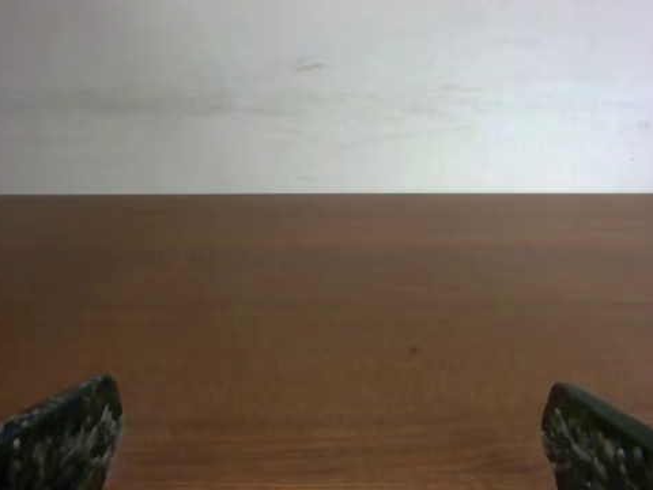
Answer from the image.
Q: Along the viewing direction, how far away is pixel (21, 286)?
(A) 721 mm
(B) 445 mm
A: B
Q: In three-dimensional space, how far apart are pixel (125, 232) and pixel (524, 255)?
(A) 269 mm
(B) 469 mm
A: B
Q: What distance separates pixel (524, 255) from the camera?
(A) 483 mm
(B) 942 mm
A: A
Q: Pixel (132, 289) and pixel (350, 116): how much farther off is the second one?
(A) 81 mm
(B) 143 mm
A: B
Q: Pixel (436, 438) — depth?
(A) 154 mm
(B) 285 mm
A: B
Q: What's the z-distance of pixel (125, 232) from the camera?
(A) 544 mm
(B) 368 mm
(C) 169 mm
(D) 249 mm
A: A
